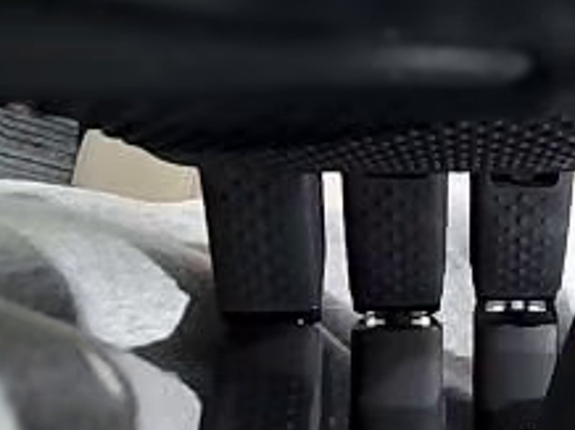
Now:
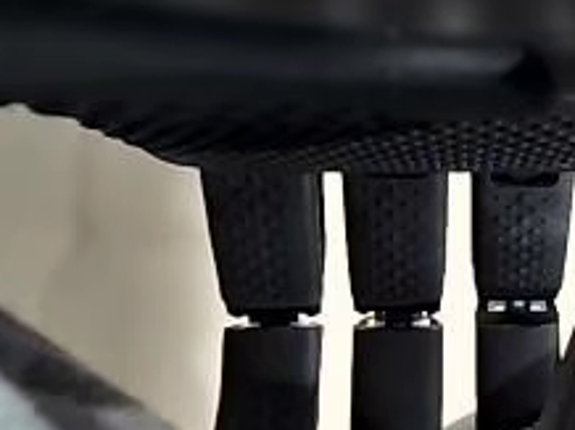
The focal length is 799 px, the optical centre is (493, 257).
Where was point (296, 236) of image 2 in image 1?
on the gripper
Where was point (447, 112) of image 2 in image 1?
on the gripper
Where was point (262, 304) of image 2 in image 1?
on the gripper
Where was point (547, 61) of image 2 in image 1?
on the gripper
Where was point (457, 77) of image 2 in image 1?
on the gripper
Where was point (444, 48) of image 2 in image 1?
on the gripper
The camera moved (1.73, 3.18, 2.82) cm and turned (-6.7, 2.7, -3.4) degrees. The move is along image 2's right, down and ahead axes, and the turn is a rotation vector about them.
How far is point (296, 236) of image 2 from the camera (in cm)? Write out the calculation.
In image 1: it moves with the camera, so can't triangulate
Depth by eye ≈ 13.7 cm
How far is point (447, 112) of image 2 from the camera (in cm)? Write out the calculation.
In image 1: it moves with the camera, so can't triangulate
Depth by eye ≈ 7.8 cm
